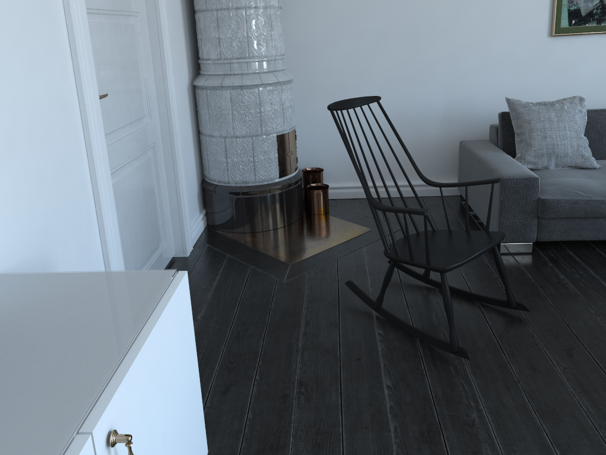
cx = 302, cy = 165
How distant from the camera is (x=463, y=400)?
1937mm

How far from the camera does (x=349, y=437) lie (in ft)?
5.88

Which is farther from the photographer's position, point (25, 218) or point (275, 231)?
point (275, 231)

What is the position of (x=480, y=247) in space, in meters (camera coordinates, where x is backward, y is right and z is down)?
(-2.29, 0.78, 0.36)

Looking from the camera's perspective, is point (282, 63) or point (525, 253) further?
point (282, 63)

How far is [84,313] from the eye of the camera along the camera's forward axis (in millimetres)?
9469

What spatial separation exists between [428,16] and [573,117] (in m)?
1.24

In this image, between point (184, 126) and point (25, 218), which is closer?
point (25, 218)

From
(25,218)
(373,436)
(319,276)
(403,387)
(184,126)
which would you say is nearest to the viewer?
(25,218)

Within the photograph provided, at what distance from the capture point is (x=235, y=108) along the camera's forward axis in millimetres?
3443

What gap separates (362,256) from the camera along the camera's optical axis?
318cm

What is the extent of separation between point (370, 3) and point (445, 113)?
102cm

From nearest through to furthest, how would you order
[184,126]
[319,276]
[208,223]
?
[319,276] → [184,126] → [208,223]

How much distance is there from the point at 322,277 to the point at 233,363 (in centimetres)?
85

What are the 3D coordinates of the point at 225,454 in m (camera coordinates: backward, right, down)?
(-1.74, -0.26, 0.97)

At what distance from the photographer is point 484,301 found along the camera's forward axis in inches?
102

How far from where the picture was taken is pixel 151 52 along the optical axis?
2.99 m

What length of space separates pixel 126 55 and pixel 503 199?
7.28 ft

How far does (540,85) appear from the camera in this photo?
3963 millimetres

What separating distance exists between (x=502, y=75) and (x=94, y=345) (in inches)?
326

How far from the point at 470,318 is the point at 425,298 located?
0.26 m

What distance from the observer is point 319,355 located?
2.25m

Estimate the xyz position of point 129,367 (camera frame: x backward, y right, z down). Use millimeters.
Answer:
(-1041, -347, 403)
